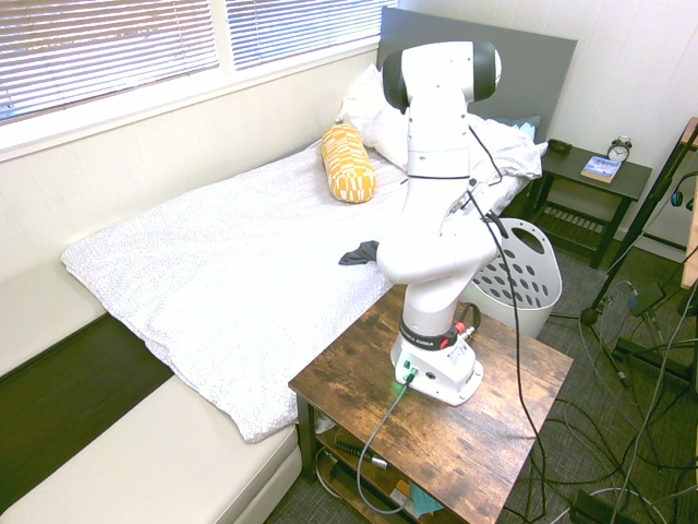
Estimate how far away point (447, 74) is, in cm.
74.6
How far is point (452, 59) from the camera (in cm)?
74.0
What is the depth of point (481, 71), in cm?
73.4
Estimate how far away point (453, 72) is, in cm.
74.3
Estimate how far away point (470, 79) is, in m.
0.744
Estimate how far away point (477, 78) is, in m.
0.740
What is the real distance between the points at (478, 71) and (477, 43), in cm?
5.1
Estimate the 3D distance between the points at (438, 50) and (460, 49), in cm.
3.7
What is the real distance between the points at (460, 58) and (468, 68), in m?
0.021
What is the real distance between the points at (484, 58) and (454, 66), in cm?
5.1
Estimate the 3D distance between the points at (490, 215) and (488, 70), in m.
0.582
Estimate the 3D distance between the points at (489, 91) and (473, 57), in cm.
6.4
